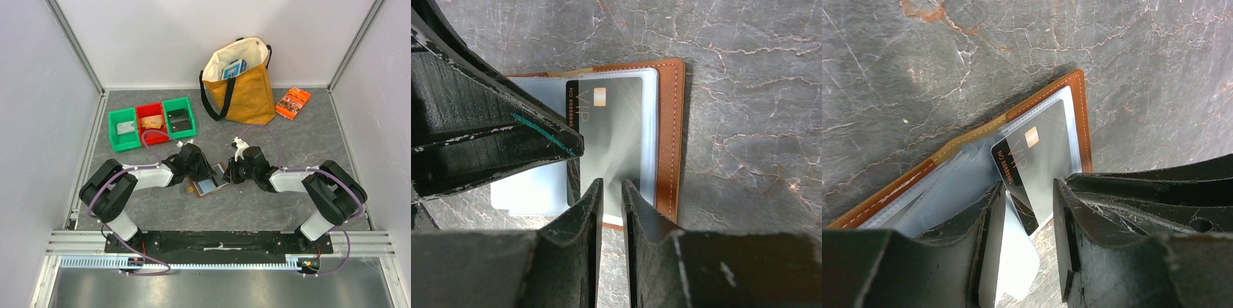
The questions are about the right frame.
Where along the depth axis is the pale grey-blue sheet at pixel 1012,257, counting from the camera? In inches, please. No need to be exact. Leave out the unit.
6
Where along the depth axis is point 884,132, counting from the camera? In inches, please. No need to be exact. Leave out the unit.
4
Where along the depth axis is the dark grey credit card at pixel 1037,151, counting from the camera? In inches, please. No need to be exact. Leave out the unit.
6
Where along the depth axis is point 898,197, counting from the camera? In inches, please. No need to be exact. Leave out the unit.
4
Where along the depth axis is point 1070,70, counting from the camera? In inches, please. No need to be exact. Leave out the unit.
6
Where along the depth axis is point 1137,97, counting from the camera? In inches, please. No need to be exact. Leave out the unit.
9
